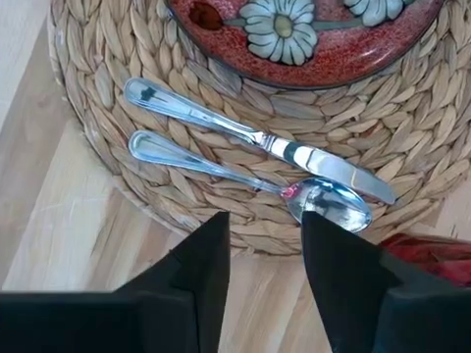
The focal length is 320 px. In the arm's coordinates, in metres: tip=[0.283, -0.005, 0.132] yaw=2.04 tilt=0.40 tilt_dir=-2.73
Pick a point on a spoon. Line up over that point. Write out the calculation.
Spoon: pixel (317, 194)
Spot straight below the gripper: (246, 207)
Offset right in the picture ≈ 0.047 m
Offset up in the picture ≈ 0.011 m
Picture right, in the arm's axes = (cos(yaw), sin(yaw)) = (cos(2.04), sin(2.04)) = (-0.452, 0.892)
Picture up, in the arm's axes = (-sin(yaw), cos(yaw)) = (-0.892, -0.452)
Move = offset right × picture right + offset up × picture up = 0.047 × (-0.452, 0.892) + 0.011 × (-0.892, -0.452) = (-0.031, 0.037) m
Target = tip + move = (0.283, -0.005) + (-0.031, 0.037) = (0.252, 0.032) m
Length of the move = √((-0.031)² + 0.037²) = 0.048 m
Lined up before the move (within 0.02 m)? 0.048 ≥ 0.02, so no
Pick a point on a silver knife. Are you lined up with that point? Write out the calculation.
Silver knife: pixel (146, 94)
Spot straight below the gripper: (246, 207)
Offset right in the picture ≈ -0.074 m
Offset up in the picture ≈ 0.082 m
Picture right, in the arm's axes = (cos(yaw), sin(yaw)) = (cos(2.04), sin(2.04)) = (-0.452, 0.892)
Picture up, in the arm's axes = (-sin(yaw), cos(yaw)) = (-0.892, -0.452)
Move = offset right × picture right + offset up × picture up = -0.074 × (-0.452, 0.892) + 0.082 × (-0.892, -0.452) = (-0.040, -0.103) m
Target = tip + move = (0.283, -0.005) + (-0.040, -0.103) = (0.243, -0.108) m
Length of the move = √((-0.040)² + (-0.103)²) = 0.110 m
Lined up (within 0.02 m)? 0.110 ≥ 0.02, so no
